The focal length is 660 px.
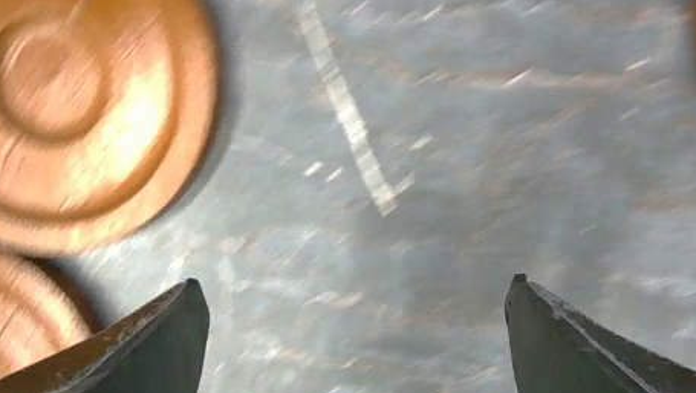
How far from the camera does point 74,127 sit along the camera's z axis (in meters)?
0.211

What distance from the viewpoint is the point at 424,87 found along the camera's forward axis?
0.675ft

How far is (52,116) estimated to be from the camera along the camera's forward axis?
21.2 cm

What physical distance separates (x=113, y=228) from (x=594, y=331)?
154 mm

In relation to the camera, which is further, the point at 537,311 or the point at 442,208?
the point at 442,208

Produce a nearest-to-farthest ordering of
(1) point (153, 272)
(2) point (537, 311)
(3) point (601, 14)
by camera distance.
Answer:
(2) point (537, 311), (3) point (601, 14), (1) point (153, 272)

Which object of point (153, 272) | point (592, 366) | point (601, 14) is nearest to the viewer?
point (592, 366)

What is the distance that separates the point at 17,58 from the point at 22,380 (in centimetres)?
15.1

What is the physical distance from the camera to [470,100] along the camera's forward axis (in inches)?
8.07

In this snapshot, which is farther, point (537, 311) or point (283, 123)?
point (283, 123)

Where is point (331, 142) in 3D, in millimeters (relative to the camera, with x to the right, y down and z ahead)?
(-5, -17, 211)

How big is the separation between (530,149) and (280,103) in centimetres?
7.9

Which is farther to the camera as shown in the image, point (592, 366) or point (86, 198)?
point (86, 198)

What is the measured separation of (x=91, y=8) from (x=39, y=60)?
2.4cm

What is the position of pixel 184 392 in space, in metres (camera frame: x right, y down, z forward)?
(-0.032, 0.039, 0.129)

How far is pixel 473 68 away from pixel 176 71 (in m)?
0.090

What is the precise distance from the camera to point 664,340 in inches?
8.20

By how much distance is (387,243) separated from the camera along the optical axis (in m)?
0.213

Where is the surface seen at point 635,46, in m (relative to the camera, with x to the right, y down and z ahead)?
(0.087, -0.045, 0.198)

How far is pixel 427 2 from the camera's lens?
0.203m

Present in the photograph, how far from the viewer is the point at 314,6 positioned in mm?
206

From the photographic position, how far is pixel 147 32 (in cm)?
20.2

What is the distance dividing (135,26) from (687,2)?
0.543 feet
